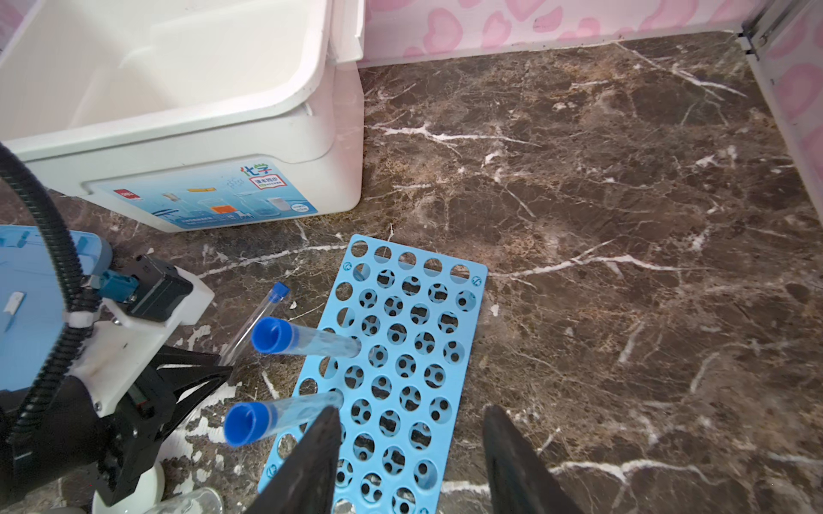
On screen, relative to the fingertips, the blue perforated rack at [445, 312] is higher.
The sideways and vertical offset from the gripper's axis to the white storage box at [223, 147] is 14.4 centimetres left and 5.9 centimetres up.
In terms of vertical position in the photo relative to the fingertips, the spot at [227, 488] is further down.
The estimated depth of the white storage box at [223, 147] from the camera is 22.7 centimetres.
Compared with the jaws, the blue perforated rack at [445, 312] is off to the right.
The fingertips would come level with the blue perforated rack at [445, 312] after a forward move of 12.9 centimetres.
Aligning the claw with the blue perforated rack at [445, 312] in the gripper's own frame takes 3.2 centimetres right and 5.5 centimetres down.
